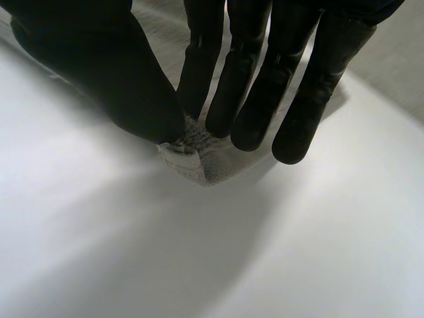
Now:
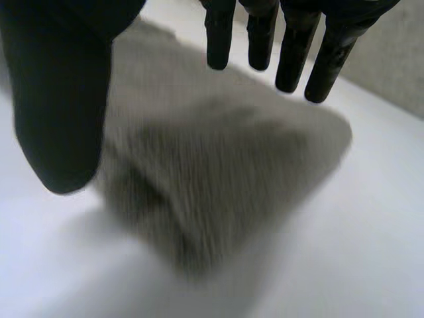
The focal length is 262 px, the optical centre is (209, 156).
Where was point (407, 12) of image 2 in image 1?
out of view
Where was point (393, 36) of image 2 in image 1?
out of view
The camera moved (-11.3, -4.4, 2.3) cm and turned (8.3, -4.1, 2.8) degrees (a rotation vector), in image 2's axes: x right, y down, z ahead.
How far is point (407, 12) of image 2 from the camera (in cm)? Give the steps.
In image 1: out of view, so can't triangulate
Depth ≈ 51.0 cm
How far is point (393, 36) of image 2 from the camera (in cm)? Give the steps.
In image 1: out of view, so can't triangulate
Depth ≈ 53.3 cm
